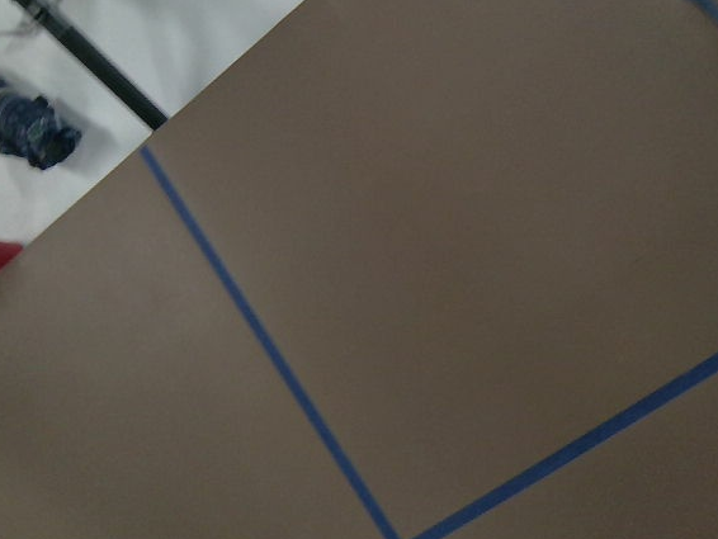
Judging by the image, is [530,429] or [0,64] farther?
[0,64]

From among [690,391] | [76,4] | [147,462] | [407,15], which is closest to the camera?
[690,391]

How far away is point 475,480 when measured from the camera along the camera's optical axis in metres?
0.408

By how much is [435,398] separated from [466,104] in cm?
21.4

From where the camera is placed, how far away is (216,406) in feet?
1.559

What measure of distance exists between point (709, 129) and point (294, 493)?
0.386 m

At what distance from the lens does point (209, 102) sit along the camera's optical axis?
495mm

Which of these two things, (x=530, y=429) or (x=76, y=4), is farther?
(x=76, y=4)

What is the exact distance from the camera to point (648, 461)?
14.75 inches

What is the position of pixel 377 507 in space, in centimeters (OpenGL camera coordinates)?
(1.3, -17.3, -42.9)

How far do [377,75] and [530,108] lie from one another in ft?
0.390

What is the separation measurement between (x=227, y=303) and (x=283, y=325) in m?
0.052

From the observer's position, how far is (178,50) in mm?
626

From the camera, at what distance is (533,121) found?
411 mm

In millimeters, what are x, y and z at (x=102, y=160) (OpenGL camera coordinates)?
(-280, 119, -649)

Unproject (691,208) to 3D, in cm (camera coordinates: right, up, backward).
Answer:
(21.5, 3.9, -37.6)

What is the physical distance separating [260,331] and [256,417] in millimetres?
67

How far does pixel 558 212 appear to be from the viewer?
0.402 meters

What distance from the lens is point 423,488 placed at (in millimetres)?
419

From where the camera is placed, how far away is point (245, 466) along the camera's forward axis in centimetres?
46.4

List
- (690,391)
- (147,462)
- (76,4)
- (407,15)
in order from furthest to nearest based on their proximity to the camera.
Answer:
1. (76,4)
2. (147,462)
3. (407,15)
4. (690,391)

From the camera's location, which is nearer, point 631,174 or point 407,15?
point 631,174

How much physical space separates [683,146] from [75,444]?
0.530 m
